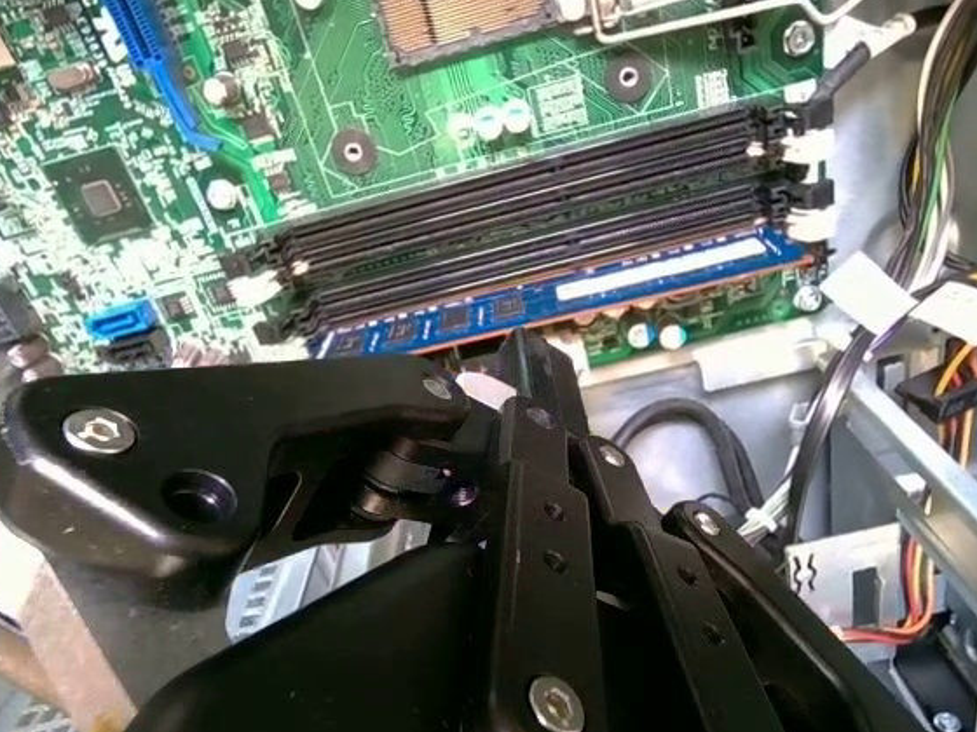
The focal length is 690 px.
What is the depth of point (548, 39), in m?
0.173
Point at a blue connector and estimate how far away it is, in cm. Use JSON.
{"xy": [133, 318], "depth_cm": 19.8}
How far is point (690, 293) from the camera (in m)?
0.199
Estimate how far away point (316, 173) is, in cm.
18.7
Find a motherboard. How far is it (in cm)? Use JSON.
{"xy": [203, 168], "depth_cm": 18.6}
